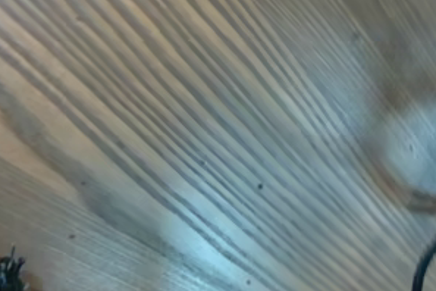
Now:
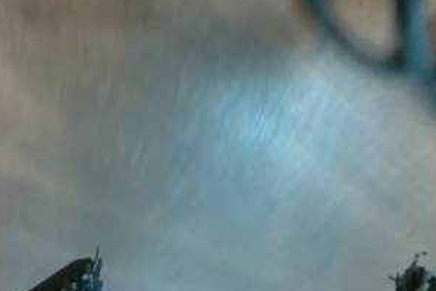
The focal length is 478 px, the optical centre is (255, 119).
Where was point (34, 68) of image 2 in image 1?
out of view
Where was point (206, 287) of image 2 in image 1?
out of view
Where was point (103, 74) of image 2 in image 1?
out of view
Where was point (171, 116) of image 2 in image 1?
out of view
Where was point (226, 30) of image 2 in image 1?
out of view
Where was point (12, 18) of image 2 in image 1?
out of view
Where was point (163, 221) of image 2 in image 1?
out of view
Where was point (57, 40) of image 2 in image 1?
out of view
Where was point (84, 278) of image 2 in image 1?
on the gripper
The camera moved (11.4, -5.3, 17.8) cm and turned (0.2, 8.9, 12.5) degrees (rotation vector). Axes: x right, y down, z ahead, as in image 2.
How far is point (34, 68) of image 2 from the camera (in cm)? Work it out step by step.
In image 1: out of view, so can't triangulate
Depth by eye ≈ 10.8 cm
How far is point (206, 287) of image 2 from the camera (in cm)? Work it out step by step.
In image 1: out of view, so can't triangulate
Depth by eye ≈ 17.0 cm
